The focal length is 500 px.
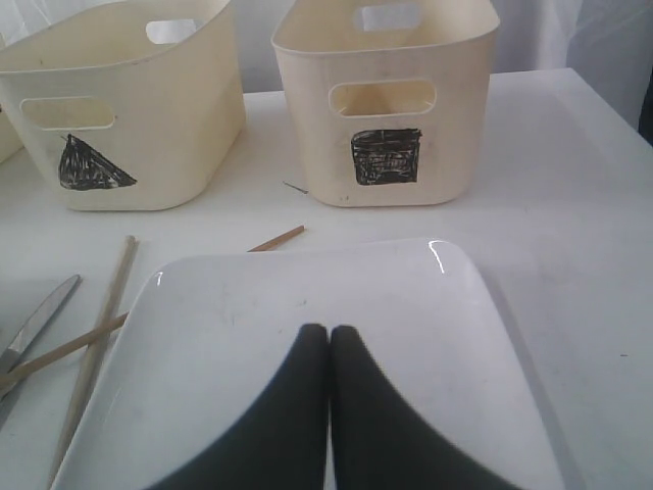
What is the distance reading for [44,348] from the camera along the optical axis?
335 mm

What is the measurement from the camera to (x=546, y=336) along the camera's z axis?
28.5cm

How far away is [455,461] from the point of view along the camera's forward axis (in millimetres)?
64

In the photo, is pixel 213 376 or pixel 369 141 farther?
pixel 369 141

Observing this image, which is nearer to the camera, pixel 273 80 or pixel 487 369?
pixel 487 369

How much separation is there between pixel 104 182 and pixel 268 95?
0.30 metres

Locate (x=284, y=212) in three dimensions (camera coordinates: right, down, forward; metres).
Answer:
(-0.035, -0.011, 0.429)

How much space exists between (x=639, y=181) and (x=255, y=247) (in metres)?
0.30

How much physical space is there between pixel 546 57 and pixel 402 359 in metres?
0.50

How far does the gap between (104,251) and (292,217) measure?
158 mm

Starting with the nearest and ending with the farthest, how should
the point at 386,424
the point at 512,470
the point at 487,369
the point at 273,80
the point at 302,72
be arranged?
the point at 386,424
the point at 512,470
the point at 487,369
the point at 302,72
the point at 273,80

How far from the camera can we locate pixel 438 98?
1.091ft

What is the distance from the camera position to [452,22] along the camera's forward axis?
463 millimetres

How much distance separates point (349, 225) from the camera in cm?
39.9

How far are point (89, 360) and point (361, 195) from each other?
0.731 ft

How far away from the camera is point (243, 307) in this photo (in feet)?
1.09

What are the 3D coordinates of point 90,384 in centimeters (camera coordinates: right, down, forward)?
(-14.1, 9.5, 30.4)

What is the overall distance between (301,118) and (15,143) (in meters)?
0.43

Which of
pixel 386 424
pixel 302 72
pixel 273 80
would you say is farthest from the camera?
pixel 273 80

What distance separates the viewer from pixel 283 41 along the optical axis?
1.225 feet

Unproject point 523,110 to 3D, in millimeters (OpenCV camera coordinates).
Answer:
(203, -118, 518)

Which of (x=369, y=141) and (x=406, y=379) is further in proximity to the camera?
(x=369, y=141)

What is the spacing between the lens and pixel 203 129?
454mm
